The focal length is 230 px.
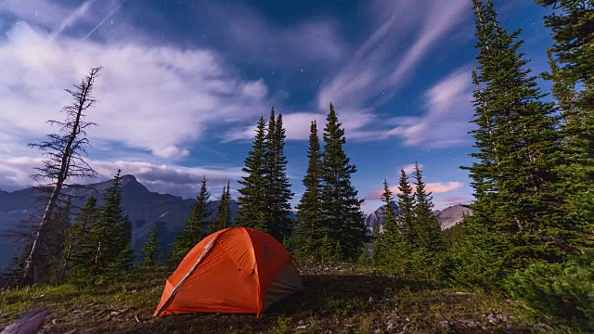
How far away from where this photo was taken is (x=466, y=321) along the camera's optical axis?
6051mm

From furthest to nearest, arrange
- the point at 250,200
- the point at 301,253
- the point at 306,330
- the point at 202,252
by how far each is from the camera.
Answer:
the point at 250,200, the point at 301,253, the point at 202,252, the point at 306,330

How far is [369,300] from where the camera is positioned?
7988 mm

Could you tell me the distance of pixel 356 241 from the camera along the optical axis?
77.1 ft

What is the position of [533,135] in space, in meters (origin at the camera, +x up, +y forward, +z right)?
(1.32, 9.94, 10.07)

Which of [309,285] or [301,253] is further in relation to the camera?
[301,253]

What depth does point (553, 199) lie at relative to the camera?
9.71 meters

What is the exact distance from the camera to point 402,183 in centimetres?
3791

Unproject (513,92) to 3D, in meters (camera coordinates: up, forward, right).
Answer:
(3.59, 11.20, 10.40)

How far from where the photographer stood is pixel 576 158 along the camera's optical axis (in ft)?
21.8

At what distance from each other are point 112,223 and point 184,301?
1301cm

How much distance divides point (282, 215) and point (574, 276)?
2669cm

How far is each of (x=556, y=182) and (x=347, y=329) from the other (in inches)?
423

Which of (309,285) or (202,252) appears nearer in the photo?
(202,252)

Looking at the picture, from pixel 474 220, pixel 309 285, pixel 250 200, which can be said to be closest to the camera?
pixel 309 285

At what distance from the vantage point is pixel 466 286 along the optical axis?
933 centimetres

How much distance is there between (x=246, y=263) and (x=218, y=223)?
32112 millimetres

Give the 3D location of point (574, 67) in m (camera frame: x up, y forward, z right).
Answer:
(2.53, 5.90, 7.04)

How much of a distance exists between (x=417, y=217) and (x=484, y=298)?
2996cm

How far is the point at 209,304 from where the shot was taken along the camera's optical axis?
7430mm

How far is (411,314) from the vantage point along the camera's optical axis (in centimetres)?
687

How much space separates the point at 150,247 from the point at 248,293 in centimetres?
2414

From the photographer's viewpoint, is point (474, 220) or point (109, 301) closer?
point (109, 301)
